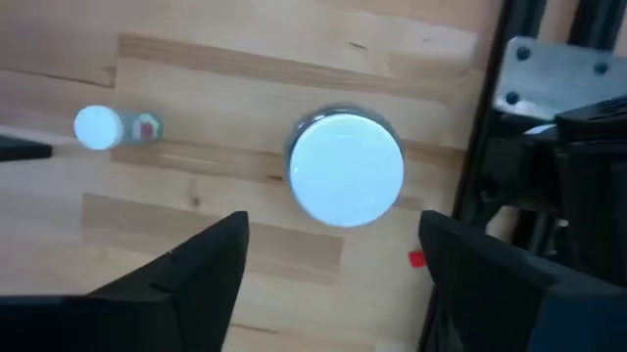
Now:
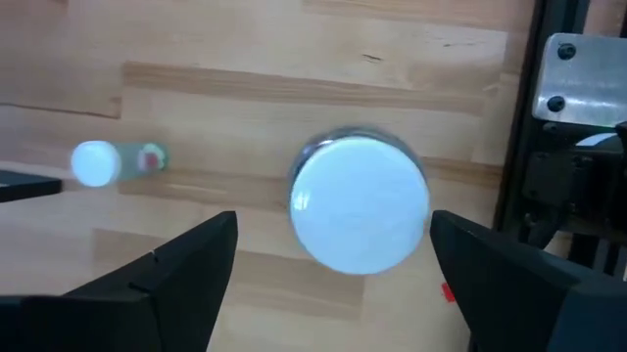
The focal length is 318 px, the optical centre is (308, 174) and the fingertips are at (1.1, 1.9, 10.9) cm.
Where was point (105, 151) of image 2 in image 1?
[109, 115]
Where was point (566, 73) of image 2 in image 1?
[522, 72]
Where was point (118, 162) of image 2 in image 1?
[120, 127]
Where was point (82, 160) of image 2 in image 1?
[85, 124]
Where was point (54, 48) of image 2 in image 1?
[48, 13]
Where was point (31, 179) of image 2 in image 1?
[23, 143]
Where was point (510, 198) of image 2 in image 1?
[470, 178]
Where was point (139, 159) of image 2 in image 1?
[135, 128]
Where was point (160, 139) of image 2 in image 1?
[154, 110]
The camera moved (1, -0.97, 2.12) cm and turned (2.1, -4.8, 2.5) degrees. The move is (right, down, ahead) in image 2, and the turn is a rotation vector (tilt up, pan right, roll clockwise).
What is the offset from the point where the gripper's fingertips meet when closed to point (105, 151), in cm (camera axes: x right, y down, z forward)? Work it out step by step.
Match in image 1: (109, 115)
Lens distortion: small
Without the rotation = (109, 115) rotated by (-2.1, 4.8, -2.5) degrees = (143, 137)
Parallax in x = 143 - 105 = 38 px
Pixels from centre = 143 - 308 = -165 px
Depth = (focal length * move right - pixels from centre * move ahead) / parallax = (318 * 1 - (-165) * 2.12) / 38 = (318 - (-349.8)) / 38 = 667.8 / 38 = 17.6 cm
Right of the camera = (x - centre x) * depth / focal length = (105 - 308) * 17.6 / 318 = -11.2 cm
Down from the camera = (y - centre y) * depth / focal length = (151 - 174) * 17.6 / 318 = -1.3 cm
Offset = (right, down, depth) - fingertips = (-11.2, -1.3, 17.6) - (1.1, 1.9, 10.9) = (-12.3, -3.2, 6.7) cm
Between the fingers? no
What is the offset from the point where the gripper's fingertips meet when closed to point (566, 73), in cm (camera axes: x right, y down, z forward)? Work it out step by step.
Match in image 1: (522, 72)
Lens distortion: small
Without the rotation = (522, 72) rotated by (-2.1, 4.8, -2.5) degrees = (555, 69)
Parallax in x = 555 - 566 = -11 px
Pixels from centre = 555 - 308 = 247 px
Depth = (focal length * move right - pixels from centre * move ahead) / parallax = (318 * 1 - 247 * 2.12) / (-11) = (318 - 523.64) / (-11) = -205.64 / (-11) = 18.7 cm
Right of the camera ~ 15.5 cm
Down from the camera ~ -6.0 cm
Offset = (right, down, depth) - fingertips = (15.5, -6.0, 18.7) - (1.1, 1.9, 10.9) = (14.4, -7.9, 7.8) cm
Between the fingers? no
